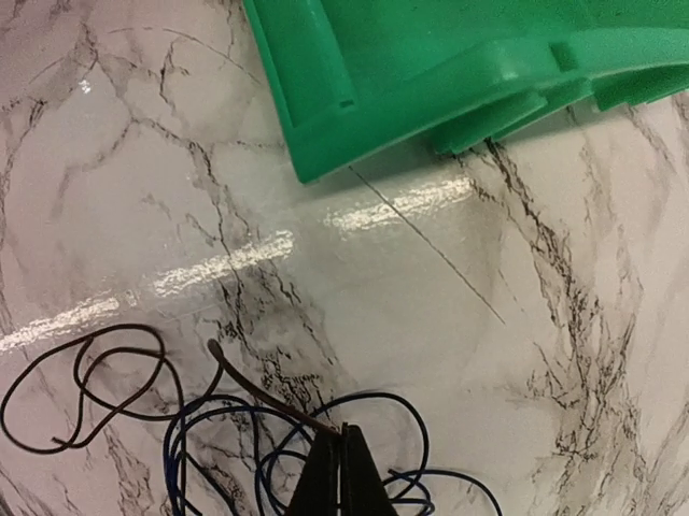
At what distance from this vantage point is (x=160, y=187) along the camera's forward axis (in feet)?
0.42

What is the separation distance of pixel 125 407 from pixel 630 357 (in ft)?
0.78

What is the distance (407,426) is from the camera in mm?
136

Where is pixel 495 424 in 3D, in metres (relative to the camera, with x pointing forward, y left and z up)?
(0.138, -0.069, -0.073)

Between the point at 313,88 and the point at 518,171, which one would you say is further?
the point at 518,171

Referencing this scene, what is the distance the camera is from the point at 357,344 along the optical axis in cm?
13.4

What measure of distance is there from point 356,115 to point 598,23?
6.45 inches

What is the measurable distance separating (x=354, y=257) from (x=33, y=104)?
0.17 metres

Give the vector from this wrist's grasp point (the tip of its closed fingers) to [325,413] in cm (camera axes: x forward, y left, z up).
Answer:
(4.1, 0.5, -0.9)

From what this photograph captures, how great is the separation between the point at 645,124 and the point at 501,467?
18.8 cm

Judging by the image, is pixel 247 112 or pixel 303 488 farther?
pixel 247 112

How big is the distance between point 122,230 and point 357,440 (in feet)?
0.37

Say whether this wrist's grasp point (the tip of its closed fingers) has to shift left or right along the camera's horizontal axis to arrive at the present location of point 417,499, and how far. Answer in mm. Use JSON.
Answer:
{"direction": "right", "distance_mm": 35}

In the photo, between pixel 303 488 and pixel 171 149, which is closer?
pixel 303 488

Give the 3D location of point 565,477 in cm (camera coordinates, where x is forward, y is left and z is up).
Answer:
(14.2, -11.8, -11.5)

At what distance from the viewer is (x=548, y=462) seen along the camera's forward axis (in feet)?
0.46

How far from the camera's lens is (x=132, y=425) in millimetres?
130

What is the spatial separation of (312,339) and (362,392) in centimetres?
2.9

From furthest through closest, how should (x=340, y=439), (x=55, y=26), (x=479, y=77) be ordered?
(x=55, y=26) → (x=340, y=439) → (x=479, y=77)

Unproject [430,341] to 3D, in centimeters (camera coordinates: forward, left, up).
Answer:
(13.6, -3.6, -3.3)

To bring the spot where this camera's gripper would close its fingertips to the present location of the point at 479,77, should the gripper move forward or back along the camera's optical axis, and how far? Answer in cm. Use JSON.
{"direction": "back", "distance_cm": 3.5}

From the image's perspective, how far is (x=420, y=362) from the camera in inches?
5.34

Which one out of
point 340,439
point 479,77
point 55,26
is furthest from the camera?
point 55,26

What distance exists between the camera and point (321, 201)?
0.13 m

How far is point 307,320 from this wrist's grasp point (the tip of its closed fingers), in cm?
5.0

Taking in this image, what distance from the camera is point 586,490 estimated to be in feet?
0.47

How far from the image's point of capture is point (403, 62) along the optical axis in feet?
0.43
